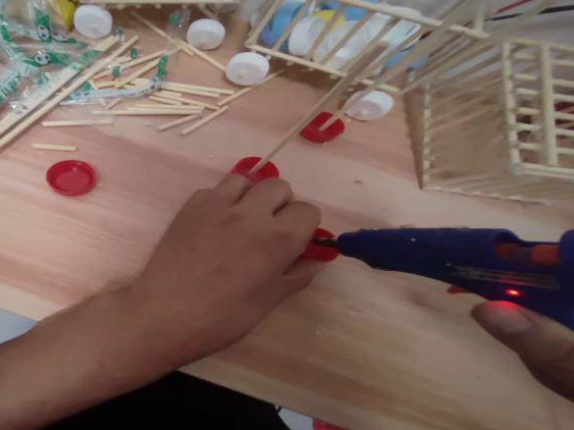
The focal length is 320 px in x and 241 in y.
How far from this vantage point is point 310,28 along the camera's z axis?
248mm

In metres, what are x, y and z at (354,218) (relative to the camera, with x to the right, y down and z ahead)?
(0.043, 0.003, 0.280)

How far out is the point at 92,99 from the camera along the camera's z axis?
0.21m

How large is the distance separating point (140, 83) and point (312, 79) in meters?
0.15

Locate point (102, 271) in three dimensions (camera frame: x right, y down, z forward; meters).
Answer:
(-0.107, 0.048, 0.176)

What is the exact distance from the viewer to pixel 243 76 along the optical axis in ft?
0.86

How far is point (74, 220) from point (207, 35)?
0.23 meters

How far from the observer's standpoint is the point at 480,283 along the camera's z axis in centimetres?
18.5

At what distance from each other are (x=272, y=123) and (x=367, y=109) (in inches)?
2.93

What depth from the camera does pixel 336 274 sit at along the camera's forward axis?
0.854ft

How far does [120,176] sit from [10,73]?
4.99 inches

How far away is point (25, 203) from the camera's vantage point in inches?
6.47

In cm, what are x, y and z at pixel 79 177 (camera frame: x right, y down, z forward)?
(-12.9, -3.3, 18.0)

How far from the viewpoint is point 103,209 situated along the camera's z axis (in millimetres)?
189

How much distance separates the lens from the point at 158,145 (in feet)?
0.74

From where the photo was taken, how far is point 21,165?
0.561ft
